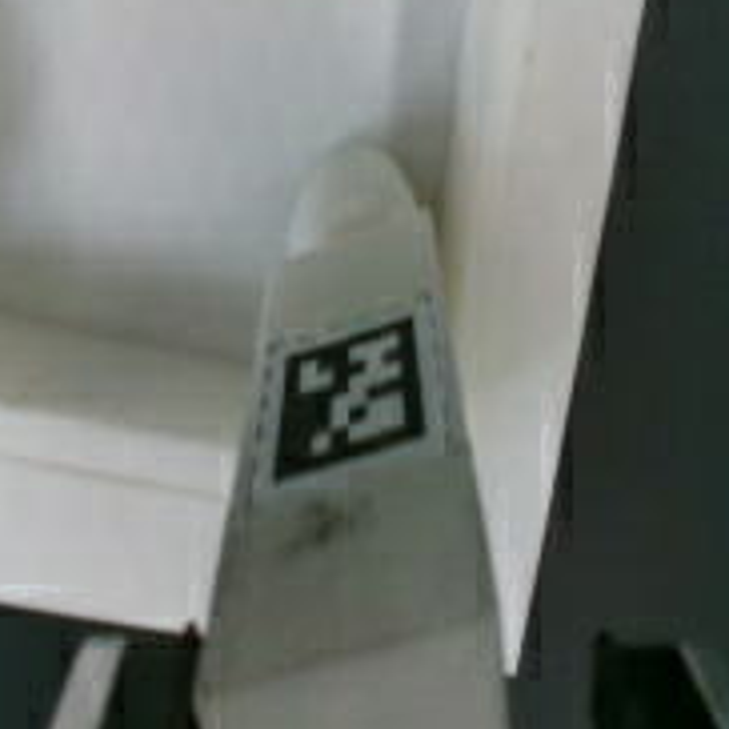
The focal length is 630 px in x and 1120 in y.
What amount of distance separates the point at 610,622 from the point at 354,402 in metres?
0.132

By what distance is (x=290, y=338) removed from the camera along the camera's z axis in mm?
98

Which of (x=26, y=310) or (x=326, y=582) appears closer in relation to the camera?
(x=326, y=582)

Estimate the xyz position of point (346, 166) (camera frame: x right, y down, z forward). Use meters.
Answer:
(-0.004, -0.024, 0.137)

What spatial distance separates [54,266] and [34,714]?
3.08 inches

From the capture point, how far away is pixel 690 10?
0.149 meters

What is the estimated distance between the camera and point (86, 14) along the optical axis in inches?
5.36

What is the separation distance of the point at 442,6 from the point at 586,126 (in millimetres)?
37

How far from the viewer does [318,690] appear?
0.061 metres

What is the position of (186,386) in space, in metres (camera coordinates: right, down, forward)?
(-0.041, 0.003, 0.145)

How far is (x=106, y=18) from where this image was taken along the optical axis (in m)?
0.137

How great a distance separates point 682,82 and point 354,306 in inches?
3.91

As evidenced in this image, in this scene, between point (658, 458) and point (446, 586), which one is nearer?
point (446, 586)

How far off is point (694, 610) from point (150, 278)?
0.162m

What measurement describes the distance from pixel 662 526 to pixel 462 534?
13.7cm

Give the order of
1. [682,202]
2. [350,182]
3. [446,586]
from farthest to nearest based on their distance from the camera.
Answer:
[682,202]
[350,182]
[446,586]

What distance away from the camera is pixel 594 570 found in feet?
0.599

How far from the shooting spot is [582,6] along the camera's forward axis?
0.389ft

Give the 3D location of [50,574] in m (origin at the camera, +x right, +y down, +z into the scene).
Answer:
(-0.068, 0.025, 0.136)

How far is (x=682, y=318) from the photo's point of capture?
167 mm

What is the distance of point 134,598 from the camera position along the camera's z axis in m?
0.138

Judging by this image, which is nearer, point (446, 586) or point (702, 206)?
point (446, 586)

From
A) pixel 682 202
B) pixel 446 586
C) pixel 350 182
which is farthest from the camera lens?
pixel 682 202
